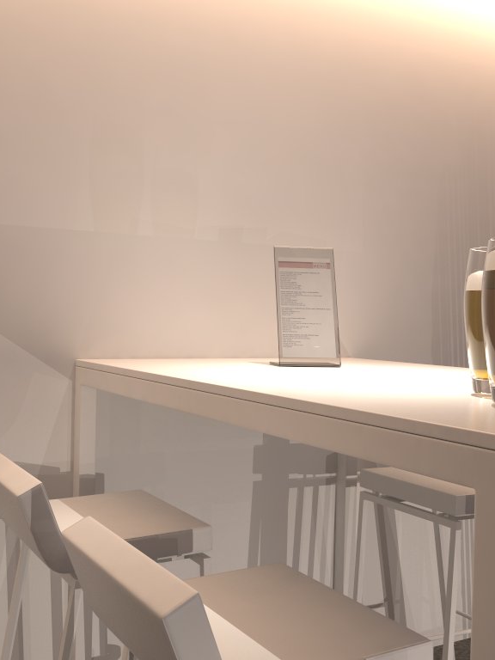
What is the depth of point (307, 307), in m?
2.054
